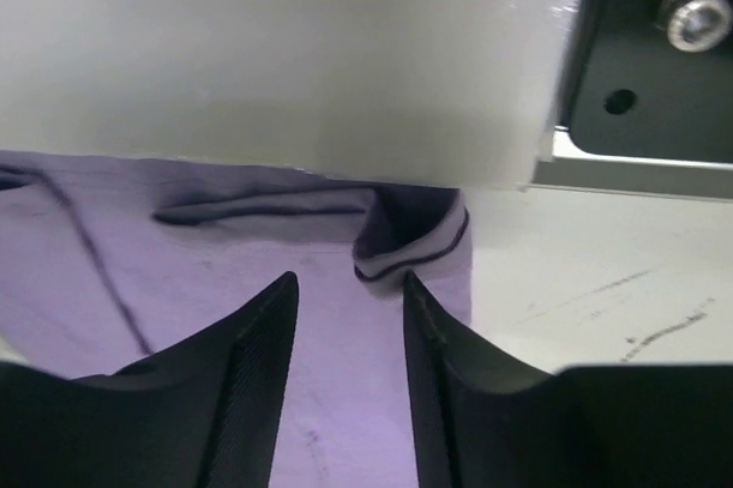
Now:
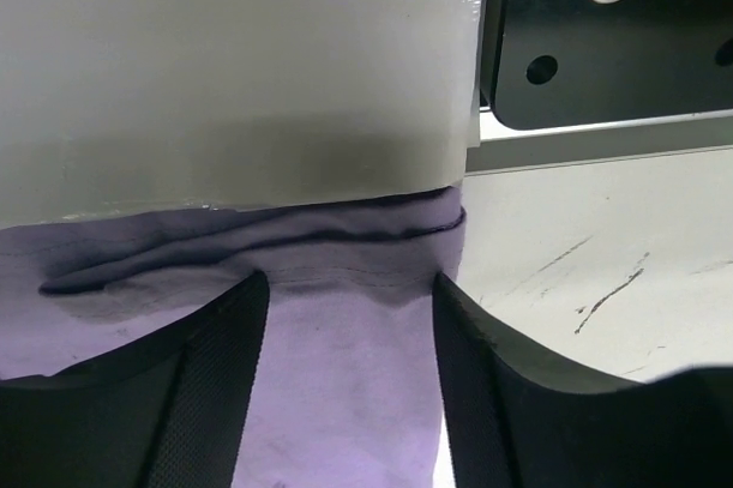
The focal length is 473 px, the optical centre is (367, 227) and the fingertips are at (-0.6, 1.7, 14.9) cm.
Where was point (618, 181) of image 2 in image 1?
[688, 220]
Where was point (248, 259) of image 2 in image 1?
[321, 222]
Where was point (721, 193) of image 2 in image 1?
out of view
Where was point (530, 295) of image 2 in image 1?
[580, 313]
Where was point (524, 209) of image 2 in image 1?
[587, 229]
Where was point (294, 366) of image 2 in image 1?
[345, 327]
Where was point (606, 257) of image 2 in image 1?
[666, 293]
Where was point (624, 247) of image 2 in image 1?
[687, 287]
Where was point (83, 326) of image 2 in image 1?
[177, 253]
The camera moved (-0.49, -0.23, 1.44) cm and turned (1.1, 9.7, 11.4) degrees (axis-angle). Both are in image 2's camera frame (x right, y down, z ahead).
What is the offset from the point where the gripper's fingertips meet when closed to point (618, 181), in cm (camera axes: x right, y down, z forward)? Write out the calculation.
In image 1: (688, 220)
Lens distortion: small
Corrected for the turn = (688, 220) rotated by (-1.1, -9.7, -11.4) degrees = (576, 179)
Shift in x = 576 − 618 = -42 px
Pixels from centre = 576 − 367 = 209 px
Depth = (focal length × move right − pixels from centre × move ahead) ÷ shift = (473 × (-0.49) − 209 × 1.44) ÷ (-42) = (-231.77 − 300.96) ÷ (-42) = -532.73 ÷ (-42) = 12.7 cm
Right of the camera = (x − centre x) × depth ÷ focal length = (618 − 367) × 12.7 ÷ 473 = 6.7 cm
Down from the camera = (y − centre y) × depth ÷ focal length = (181 − 227) × 12.7 ÷ 473 = -1.2 cm
From the fingertips = (right, down, depth) − fingertips = (6.7, -1.2, 12.7) − (-0.6, 1.7, 14.9) = (7.3, -2.9, -2.2) cm
Is that point where the fingertips would close? no
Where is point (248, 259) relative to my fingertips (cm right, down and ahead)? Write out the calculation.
In image 1: (321, 222)
Lens distortion: small
Corrected for the turn = (321, 222) rotated by (-1.1, -9.7, -11.4) degrees = (239, 249)
Shift in y = 249 − 259 = -10 px
Pixels from centre = 249 − 227 = 22 px
Depth = (focal length × move down − pixels from centre × move ahead) ÷ shift = (473 × (-0.23) − 22 × 1.44) ÷ (-10) = (-108.79 − 31.68) ÷ (-10) = -140.47 ÷ (-10) = 14.0 cm
Right of the camera = (x − centre x) × depth ÷ focal length = (248 − 367) × 14.0 ÷ 473 = -3.5 cm
Down from the camera = (y − centre y) × depth ÷ focal length = (259 − 227) × 14.0 ÷ 473 = 0.9 cm
From the fingertips = (right, down, depth) − fingertips = (-3.5, 0.9, 14.0) − (-0.6, 1.7, 14.9) = (-2.9, -0.8, -0.9) cm
Is that point where the fingertips would close? maybe
